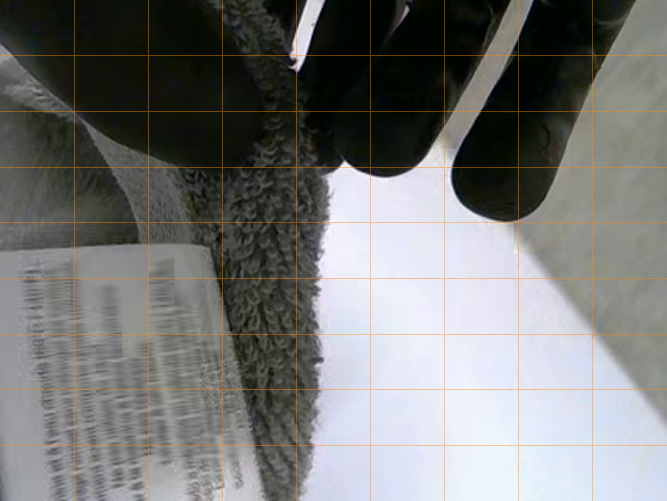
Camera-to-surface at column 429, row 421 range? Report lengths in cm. 49.0
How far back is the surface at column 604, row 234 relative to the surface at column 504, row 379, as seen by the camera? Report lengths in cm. 8.9
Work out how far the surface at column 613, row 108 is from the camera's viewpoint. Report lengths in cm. 61.2
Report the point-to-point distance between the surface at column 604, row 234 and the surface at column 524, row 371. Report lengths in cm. 17.2
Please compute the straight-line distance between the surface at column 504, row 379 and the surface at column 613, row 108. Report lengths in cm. 27.6
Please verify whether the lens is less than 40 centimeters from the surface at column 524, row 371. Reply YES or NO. NO.
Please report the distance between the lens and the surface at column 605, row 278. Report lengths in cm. 65.7
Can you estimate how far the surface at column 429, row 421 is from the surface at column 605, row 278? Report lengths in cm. 27.9
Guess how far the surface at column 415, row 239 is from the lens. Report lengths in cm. 58.7
